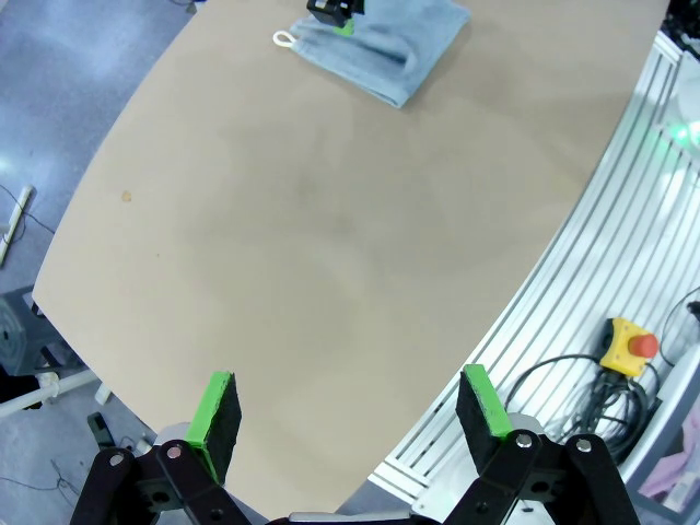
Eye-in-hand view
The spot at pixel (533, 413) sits 579mm from the camera.
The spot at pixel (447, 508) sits 582mm from the camera.
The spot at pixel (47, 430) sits 1544mm from the camera.
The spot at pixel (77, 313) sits 513mm from the camera.
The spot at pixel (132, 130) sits 498mm from the camera.
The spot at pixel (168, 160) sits 491mm from the camera.
